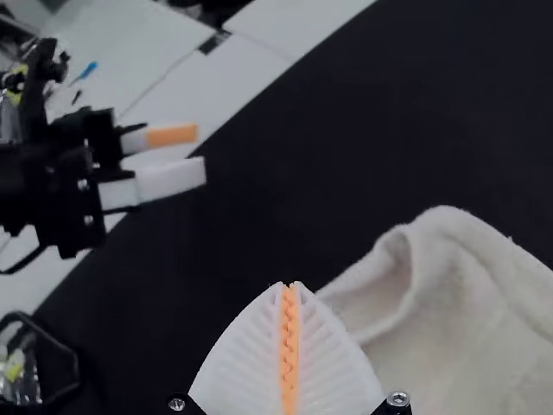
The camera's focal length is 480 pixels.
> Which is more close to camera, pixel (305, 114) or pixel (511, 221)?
pixel (511, 221)
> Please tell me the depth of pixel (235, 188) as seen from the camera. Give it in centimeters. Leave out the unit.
39.0
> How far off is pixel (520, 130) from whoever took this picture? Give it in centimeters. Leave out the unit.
27.6
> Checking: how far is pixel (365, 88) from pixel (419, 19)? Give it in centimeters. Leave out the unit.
11.1
